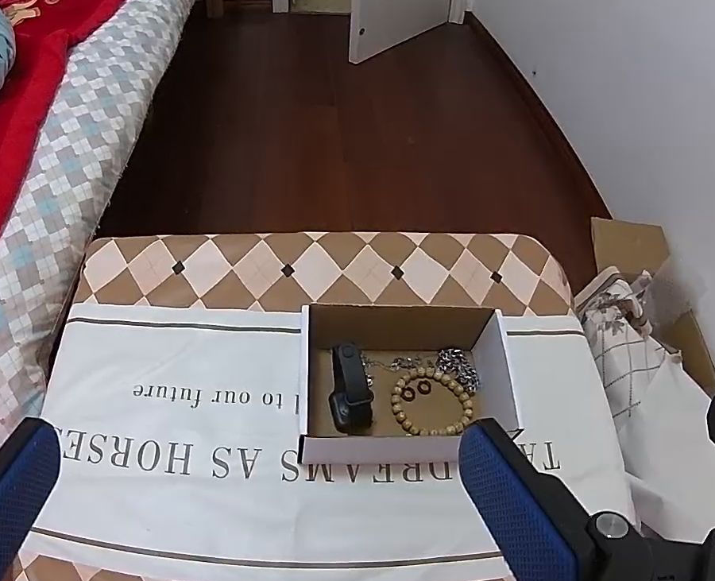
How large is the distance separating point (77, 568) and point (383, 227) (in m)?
1.038

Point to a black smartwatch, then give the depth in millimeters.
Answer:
(351, 389), 399 millimeters

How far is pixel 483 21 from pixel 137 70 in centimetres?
177.5

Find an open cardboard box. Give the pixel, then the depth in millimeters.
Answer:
[506, 376], 404 millimeters

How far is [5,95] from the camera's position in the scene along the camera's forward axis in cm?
60.9

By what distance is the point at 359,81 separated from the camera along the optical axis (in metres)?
1.670

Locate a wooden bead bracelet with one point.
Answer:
[434,405]

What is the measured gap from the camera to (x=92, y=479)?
0.357 meters

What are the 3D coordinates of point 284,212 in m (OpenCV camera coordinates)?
(-0.183, -0.196, 1.209)

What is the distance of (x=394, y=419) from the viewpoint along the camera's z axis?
0.437m

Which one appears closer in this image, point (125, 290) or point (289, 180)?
point (125, 290)

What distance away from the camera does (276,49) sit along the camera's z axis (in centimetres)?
178.1

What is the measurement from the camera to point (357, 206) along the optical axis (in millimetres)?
1257

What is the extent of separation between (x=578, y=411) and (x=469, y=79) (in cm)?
165.6

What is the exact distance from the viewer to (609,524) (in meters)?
0.073

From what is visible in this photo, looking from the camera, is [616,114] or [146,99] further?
[616,114]

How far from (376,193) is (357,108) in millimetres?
425

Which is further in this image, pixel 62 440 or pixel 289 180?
pixel 289 180

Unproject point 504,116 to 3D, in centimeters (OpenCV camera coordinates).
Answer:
(55.7, -61.6, 164.3)

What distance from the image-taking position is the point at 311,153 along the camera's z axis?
1.369 m
